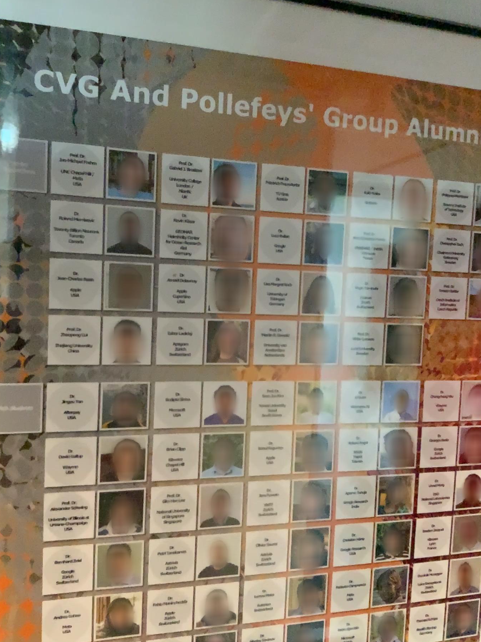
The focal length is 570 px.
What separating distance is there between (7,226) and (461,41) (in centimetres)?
78

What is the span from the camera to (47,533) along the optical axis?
83 centimetres

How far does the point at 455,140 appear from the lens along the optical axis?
3.16 feet

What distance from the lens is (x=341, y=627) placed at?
3.18 ft

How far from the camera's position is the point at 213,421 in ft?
2.89

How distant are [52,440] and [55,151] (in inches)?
16.0

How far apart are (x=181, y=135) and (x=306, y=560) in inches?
27.6

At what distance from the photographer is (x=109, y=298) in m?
0.83

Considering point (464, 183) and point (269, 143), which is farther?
point (464, 183)

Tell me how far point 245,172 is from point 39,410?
46cm

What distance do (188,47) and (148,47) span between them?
0.19 feet

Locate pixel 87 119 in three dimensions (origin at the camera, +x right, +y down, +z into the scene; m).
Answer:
(-0.21, -0.28, 0.80)

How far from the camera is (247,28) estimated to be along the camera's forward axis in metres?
0.85

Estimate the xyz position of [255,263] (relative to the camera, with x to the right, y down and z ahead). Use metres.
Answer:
(0.02, -0.09, 0.88)

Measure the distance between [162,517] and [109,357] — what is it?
26 cm

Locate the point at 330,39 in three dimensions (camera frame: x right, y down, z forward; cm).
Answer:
(14, -44, 89)

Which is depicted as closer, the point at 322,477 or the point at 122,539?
the point at 122,539

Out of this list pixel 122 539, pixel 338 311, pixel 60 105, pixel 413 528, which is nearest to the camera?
pixel 60 105

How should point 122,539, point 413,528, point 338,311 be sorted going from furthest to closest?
point 413,528
point 338,311
point 122,539

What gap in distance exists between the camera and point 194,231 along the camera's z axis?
852 mm

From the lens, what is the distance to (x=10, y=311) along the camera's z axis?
0.79m

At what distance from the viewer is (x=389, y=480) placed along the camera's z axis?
3.19ft
